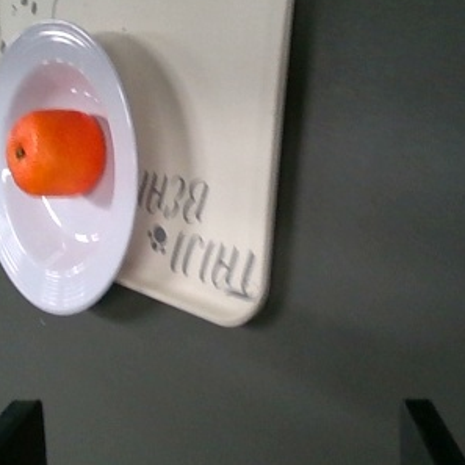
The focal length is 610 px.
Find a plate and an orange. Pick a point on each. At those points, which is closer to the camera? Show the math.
Plate: at (44, 260), depth ~ 49.5 cm
Orange: at (55, 154), depth ~ 43.0 cm
Comparison: 43.0 < 49.5
Closer to the camera: orange
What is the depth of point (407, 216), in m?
0.308
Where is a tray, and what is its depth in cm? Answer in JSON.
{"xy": [216, 18], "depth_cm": 38.2}
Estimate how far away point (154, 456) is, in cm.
45.6
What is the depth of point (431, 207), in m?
0.299
